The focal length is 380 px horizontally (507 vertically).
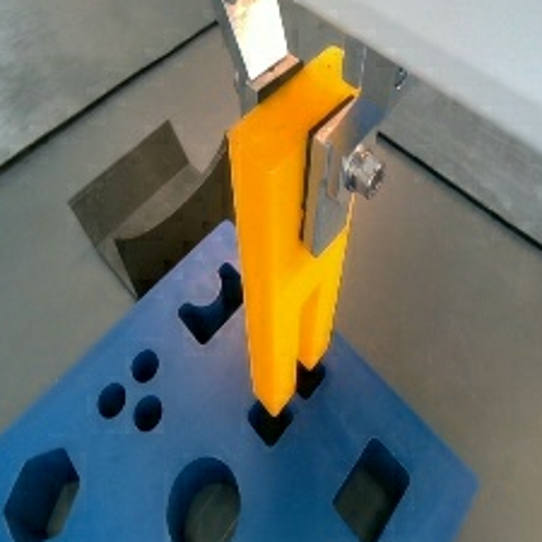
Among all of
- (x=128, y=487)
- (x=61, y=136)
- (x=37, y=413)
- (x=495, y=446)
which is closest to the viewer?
(x=128, y=487)

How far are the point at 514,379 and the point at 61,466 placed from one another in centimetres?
33.8

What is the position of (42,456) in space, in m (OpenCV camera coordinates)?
(-0.142, 0.087, 0.231)

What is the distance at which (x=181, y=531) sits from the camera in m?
0.240

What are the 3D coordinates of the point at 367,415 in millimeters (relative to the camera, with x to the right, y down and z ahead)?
(61, 69, 237)

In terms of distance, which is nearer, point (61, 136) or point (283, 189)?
point (283, 189)

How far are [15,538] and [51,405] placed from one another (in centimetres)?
5.8

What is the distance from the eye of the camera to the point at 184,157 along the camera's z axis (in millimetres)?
401

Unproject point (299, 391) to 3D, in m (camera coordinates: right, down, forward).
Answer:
(0.022, 0.067, 0.280)

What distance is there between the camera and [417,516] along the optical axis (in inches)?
8.26

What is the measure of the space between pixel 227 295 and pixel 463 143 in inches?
10.63

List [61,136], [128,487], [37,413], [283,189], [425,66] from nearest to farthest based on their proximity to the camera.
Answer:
[425,66]
[283,189]
[128,487]
[37,413]
[61,136]

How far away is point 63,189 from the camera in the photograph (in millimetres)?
403

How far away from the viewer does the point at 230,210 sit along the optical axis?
0.365 metres

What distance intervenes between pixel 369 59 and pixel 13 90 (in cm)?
44.6

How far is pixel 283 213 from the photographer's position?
123 millimetres

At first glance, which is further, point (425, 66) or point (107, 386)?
point (107, 386)

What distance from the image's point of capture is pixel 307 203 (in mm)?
126

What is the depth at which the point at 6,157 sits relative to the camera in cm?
41.4

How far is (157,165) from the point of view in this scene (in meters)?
0.385

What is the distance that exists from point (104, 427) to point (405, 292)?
0.254 m

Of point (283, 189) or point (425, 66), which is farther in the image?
point (283, 189)

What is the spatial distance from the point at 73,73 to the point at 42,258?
0.186m
